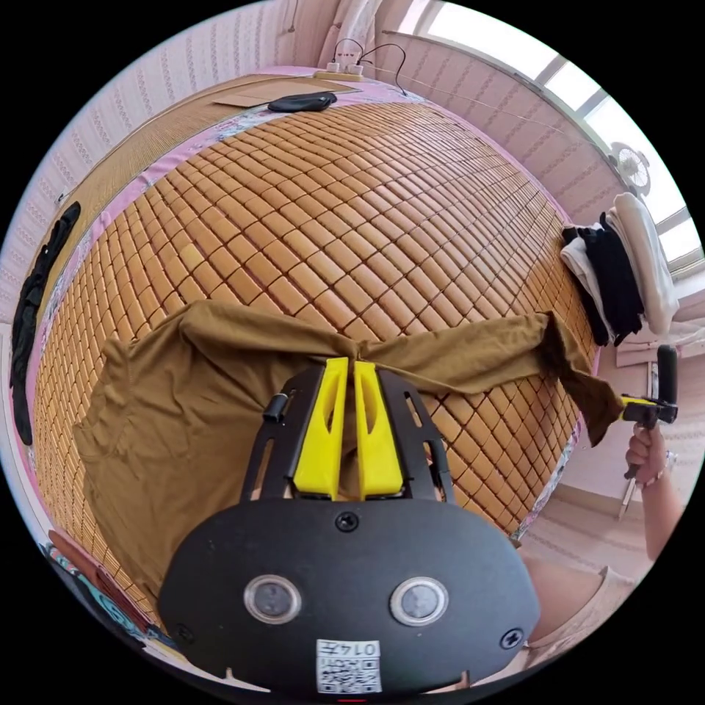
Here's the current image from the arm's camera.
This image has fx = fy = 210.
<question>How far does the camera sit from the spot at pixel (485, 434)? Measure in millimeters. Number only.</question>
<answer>219</answer>
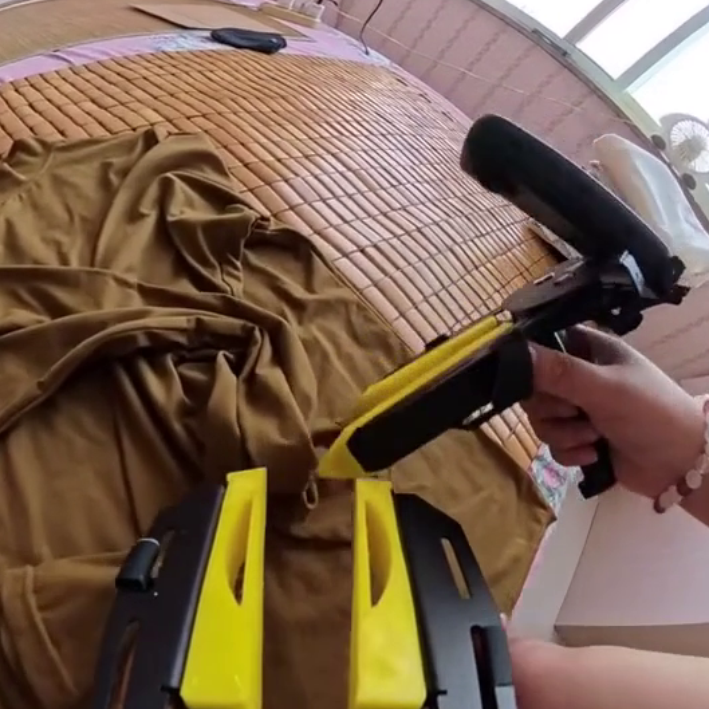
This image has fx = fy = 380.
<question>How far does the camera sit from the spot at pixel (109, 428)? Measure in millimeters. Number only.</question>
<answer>194</answer>
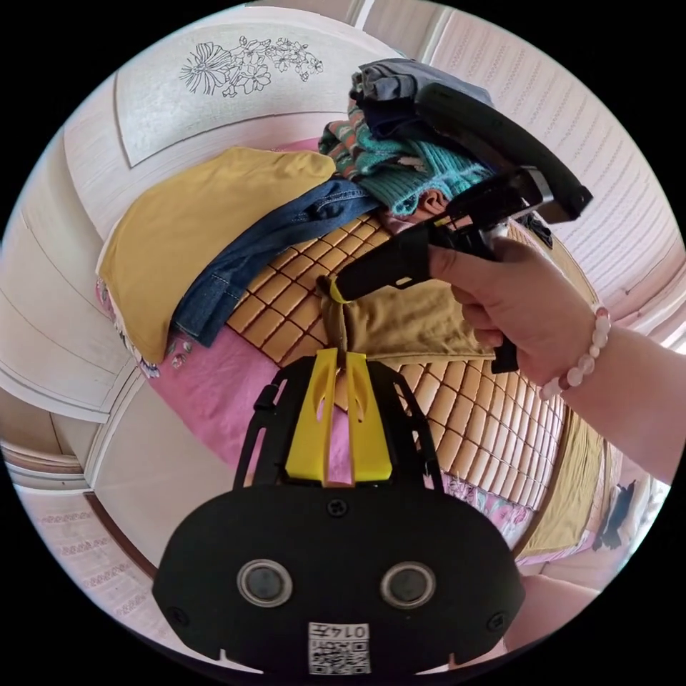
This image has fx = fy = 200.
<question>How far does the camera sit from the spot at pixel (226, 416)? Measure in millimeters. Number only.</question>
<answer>161</answer>
